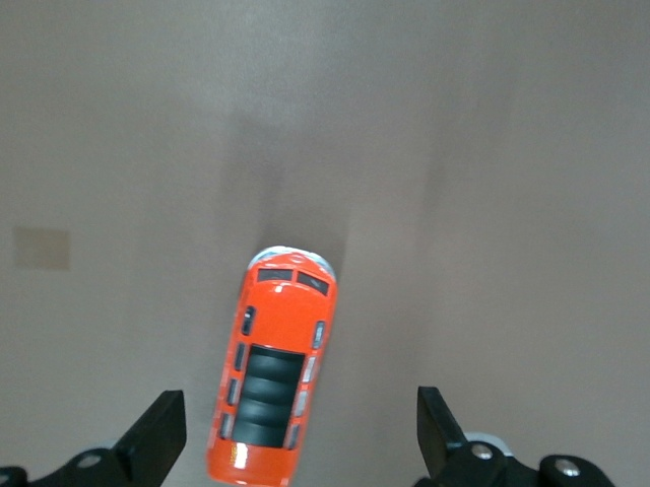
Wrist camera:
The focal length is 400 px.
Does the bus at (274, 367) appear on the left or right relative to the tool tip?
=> left
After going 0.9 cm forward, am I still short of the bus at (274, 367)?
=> yes
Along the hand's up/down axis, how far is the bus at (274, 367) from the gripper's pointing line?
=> up 0.3 cm
